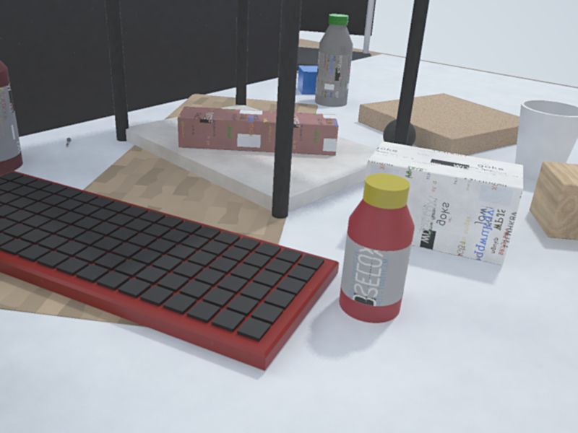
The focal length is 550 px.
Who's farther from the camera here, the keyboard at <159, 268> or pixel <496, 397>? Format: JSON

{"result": "keyboard at <159, 268>"}

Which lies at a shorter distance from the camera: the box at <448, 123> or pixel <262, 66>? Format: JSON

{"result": "box at <448, 123>"}

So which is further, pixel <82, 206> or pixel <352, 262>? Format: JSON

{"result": "pixel <82, 206>"}

